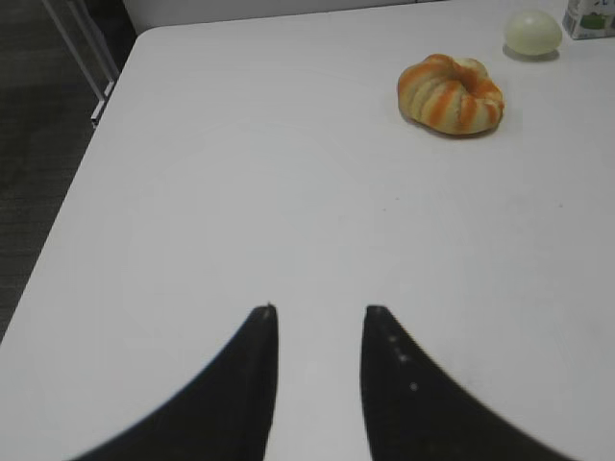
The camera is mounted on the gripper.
Q1. How do the spot at pixel (38,63) and the spot at pixel (10,376) compare, which is closer to the camera?
A1. I'd say the spot at pixel (10,376).

Q2. Using depth, how far is the spot at pixel (38,63) from the spot at pixel (33,48)?
A2. Roughly 13.3 centimetres.

Q3. For the log: distance between the spot at pixel (454,193) and the spot at pixel (10,376)?
A3. About 36.6 centimetres, straight-line.

Q4. Let me know the depth of the spot at pixel (440,21).
A4. About 55.3 centimetres.

